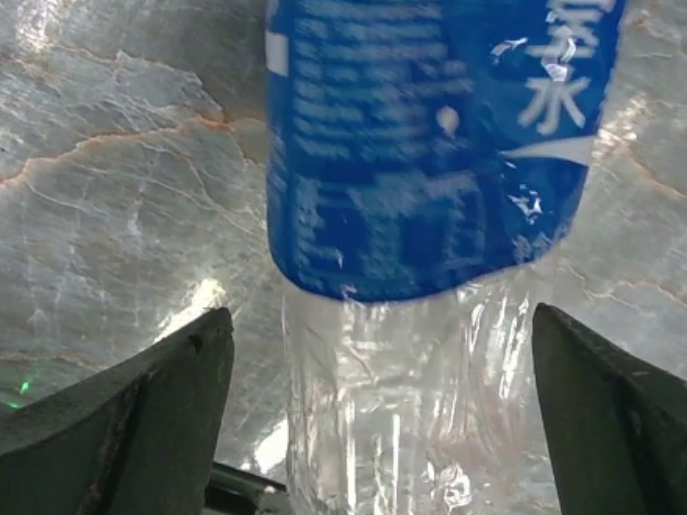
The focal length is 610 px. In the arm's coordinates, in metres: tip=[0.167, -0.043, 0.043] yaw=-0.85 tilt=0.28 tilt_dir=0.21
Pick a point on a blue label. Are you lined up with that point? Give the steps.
Blue label: pixel (444, 35)
Where the gripper would land: (364, 244)
Offset right in the picture: about 0.008 m
Offset up in the picture: about 0.076 m
Picture right, in the arm's axes = (cos(yaw), sin(yaw)) = (cos(-0.85), sin(-0.85)) = (0.660, -0.751)
Picture up, in the arm's axes = (-sin(yaw), cos(yaw)) = (0.751, 0.660)
Move = offset right * picture right + offset up * picture up = 0.008 * (0.660, -0.751) + 0.076 * (0.751, 0.660) = (0.062, 0.044) m
Goal = tip + move = (0.167, -0.043) + (0.062, 0.044) = (0.229, 0.001) m
Length of the move = sqrt(0.062^2 + 0.044^2) = 0.076 m
Lined up (within 0.02 m)? 0.076 >= 0.02, so no
